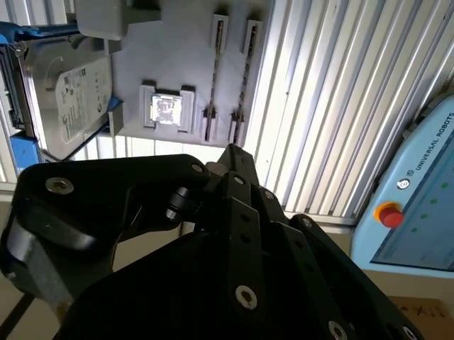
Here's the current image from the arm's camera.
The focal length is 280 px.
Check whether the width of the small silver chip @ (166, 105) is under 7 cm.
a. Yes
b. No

a. Yes

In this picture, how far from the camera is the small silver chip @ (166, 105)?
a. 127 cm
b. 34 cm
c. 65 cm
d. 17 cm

b. 34 cm

